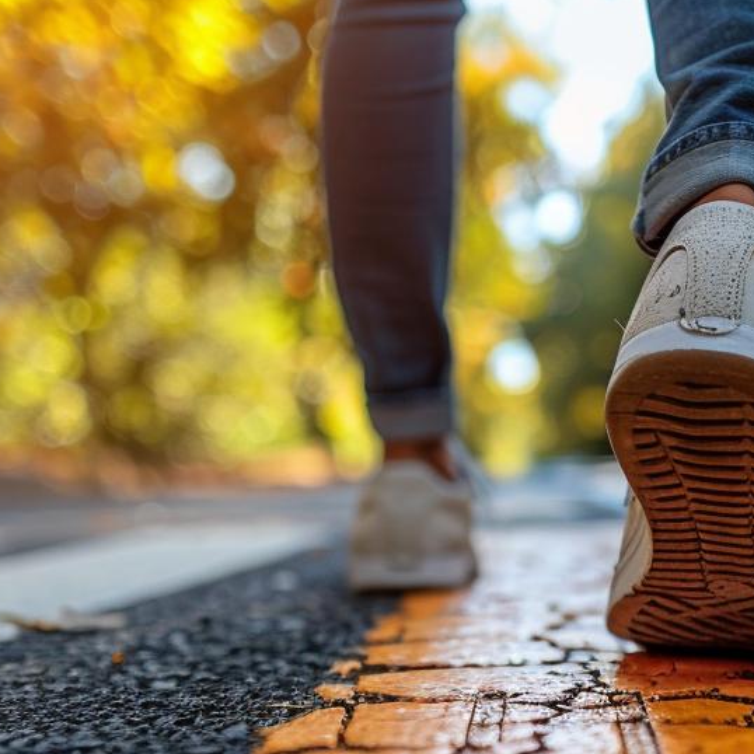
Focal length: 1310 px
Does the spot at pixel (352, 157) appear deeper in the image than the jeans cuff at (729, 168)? Yes
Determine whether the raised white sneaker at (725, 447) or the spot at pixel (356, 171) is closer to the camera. The raised white sneaker at (725, 447)
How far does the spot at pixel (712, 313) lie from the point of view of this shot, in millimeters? 549 millimeters
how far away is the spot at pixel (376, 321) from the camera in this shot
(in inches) 34.4 inches
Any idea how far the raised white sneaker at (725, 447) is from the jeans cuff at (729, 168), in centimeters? 13.2 centimeters
